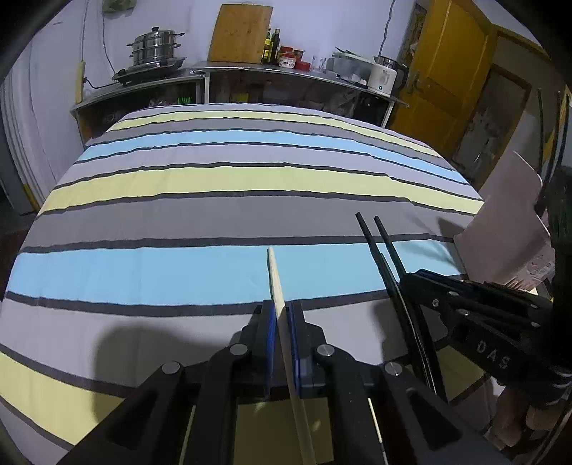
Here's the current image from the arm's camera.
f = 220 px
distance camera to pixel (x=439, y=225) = 22cm
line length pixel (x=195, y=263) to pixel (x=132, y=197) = 10cm
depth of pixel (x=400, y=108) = 104cm
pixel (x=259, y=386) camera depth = 7cm
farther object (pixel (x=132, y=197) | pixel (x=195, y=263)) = pixel (x=132, y=197)
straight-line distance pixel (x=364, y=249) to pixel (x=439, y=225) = 14cm
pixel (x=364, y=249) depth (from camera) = 17cm
